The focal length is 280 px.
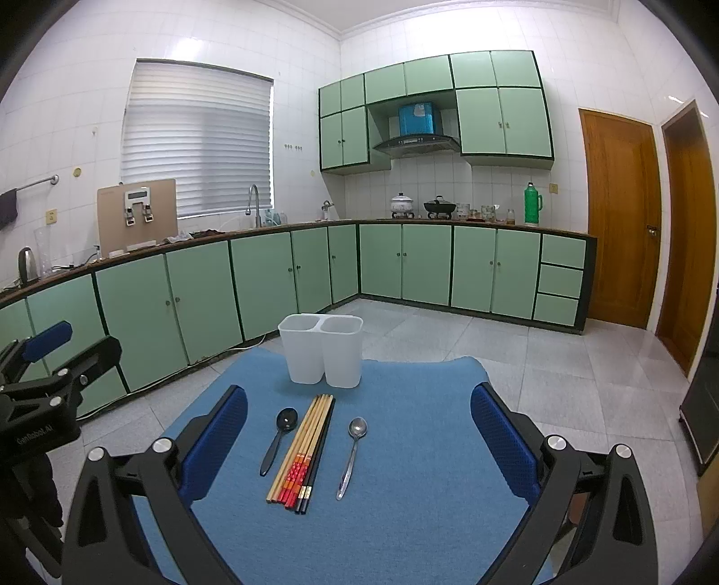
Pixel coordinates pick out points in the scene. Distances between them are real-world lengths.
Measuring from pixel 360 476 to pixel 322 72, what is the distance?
12.255 feet

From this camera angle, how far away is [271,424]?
0.410m

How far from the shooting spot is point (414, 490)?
0.283m

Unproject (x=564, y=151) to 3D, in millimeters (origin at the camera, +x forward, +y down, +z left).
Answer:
(1707, -1415, -1883)

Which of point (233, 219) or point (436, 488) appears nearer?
point (436, 488)

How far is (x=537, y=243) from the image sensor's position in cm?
171.8

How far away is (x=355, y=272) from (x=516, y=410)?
197.5cm

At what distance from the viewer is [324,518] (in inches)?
9.77

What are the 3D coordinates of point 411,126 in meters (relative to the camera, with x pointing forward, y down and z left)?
(2.205, -1.712, -0.500)

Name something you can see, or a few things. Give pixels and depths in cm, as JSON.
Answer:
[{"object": "white two-compartment utensil holder", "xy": [321, 350], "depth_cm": 49.5}, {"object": "silver spoon", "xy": [353, 455], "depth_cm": 34.7}, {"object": "black spoon", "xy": [279, 439], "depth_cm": 37.0}, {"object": "blue mat", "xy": [427, 495], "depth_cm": 27.3}, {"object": "tiled floor", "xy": [561, 360], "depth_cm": 139.2}]

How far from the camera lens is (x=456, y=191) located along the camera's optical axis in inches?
96.87

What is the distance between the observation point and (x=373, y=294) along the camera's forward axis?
8.984ft

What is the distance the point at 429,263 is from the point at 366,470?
7.054ft

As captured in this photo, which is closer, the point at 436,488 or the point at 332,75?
the point at 436,488

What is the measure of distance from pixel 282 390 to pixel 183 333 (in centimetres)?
121.8

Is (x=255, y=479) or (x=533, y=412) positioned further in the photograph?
(x=533, y=412)

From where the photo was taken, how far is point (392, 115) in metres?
2.483

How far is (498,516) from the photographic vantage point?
222 millimetres
